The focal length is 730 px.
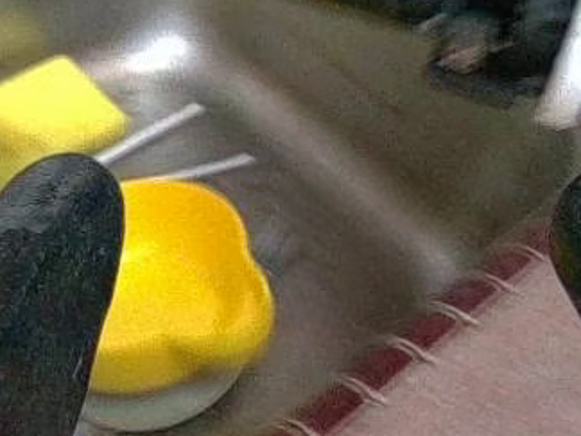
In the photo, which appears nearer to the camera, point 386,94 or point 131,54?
point 386,94

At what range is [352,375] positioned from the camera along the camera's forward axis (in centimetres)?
19.6

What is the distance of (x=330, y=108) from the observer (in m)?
0.444

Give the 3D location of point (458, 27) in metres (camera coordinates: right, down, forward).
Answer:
(0.045, -0.051, 0.191)

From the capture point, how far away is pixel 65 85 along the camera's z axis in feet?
1.430

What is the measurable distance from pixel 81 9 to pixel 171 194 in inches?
6.01

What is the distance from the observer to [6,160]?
40.2 centimetres

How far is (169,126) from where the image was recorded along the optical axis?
1.523ft

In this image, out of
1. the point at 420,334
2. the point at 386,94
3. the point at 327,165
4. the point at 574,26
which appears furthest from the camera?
the point at 327,165

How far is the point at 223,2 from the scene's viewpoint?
46.0 cm

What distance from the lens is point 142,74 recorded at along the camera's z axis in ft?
1.565

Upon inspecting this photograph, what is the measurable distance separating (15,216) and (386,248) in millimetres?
347

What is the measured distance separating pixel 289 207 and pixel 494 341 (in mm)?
242

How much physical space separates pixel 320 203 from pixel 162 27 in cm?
15.9

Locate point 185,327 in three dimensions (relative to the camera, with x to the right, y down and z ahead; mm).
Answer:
(-46, 47, 324)

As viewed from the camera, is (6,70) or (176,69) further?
(176,69)

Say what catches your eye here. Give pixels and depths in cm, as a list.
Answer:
- yellow cup (165,289): 33.9 cm

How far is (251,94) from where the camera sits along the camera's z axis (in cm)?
47.8
